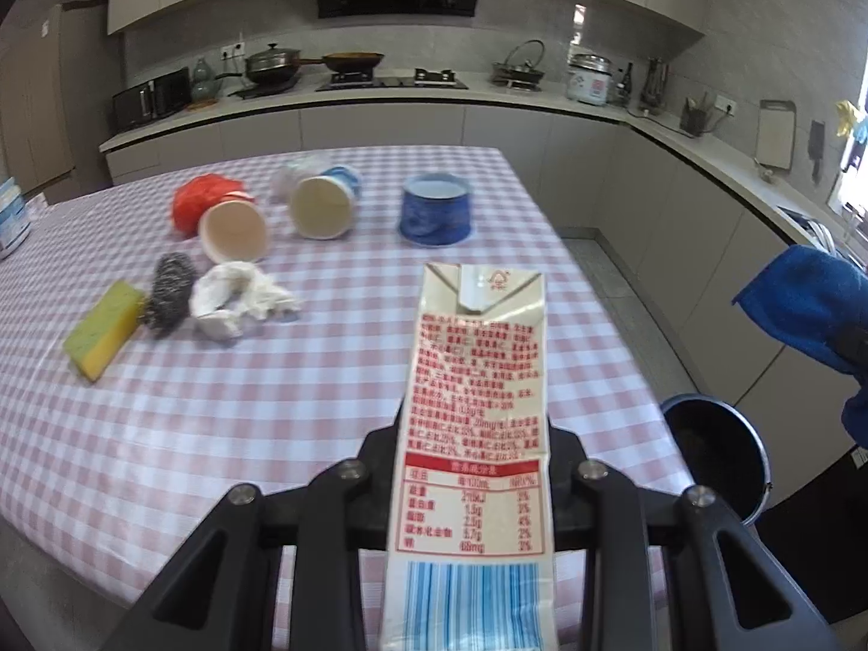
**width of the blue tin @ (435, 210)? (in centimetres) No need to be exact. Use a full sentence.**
The real-world width of the blue tin @ (435, 210) is close to 7cm.

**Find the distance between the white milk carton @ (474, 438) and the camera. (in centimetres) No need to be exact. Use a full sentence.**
Relative to the camera, the white milk carton @ (474, 438) sits at a depth of 8cm.

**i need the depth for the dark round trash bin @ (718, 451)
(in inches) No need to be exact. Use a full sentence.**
The dark round trash bin @ (718, 451) lies at roughly 20in from the camera.

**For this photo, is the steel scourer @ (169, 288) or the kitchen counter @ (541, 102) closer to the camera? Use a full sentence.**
For the steel scourer @ (169, 288) versus the kitchen counter @ (541, 102), closer to the camera is the steel scourer.

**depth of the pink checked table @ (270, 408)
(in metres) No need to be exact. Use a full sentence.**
The camera sees the pink checked table @ (270, 408) at a depth of 0.21m.

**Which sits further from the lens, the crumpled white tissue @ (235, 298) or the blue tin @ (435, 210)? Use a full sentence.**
Of the blue tin @ (435, 210) and the crumpled white tissue @ (235, 298), the more remote from the camera is the blue tin.

